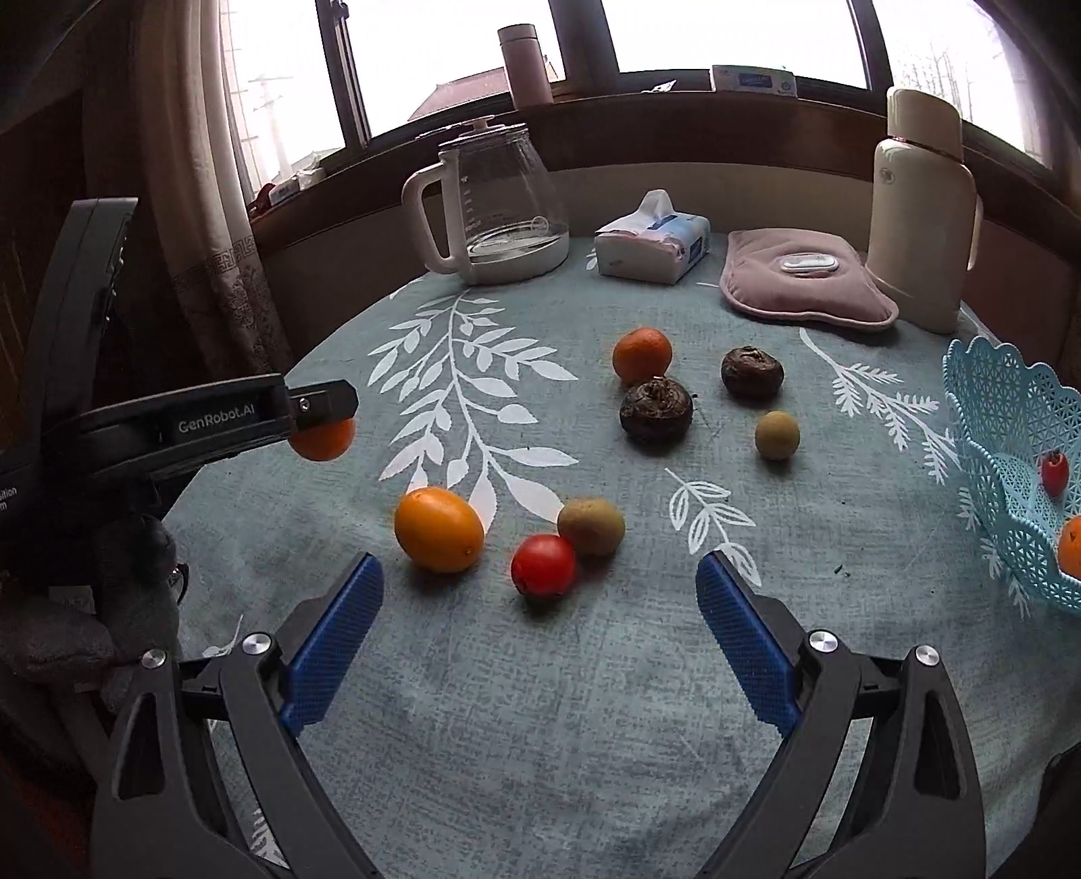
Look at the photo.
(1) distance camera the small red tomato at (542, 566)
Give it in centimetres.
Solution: 15.9 cm
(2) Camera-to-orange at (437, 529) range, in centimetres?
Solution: 17.3 cm
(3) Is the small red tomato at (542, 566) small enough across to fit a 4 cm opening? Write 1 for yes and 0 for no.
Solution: 1
